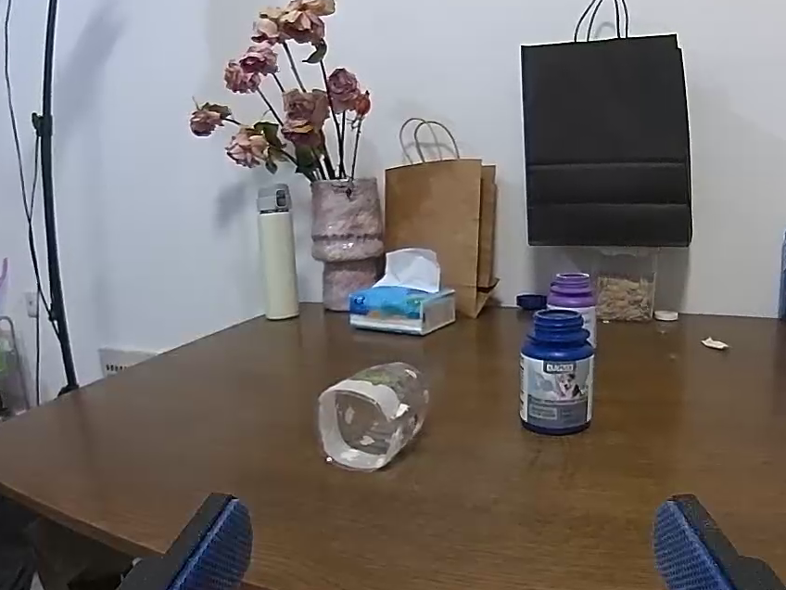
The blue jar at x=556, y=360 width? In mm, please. 61 millimetres, roughly.
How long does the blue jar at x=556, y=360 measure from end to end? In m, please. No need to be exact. around 0.11 metres
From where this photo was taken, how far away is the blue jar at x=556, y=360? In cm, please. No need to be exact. 46 centimetres or so.
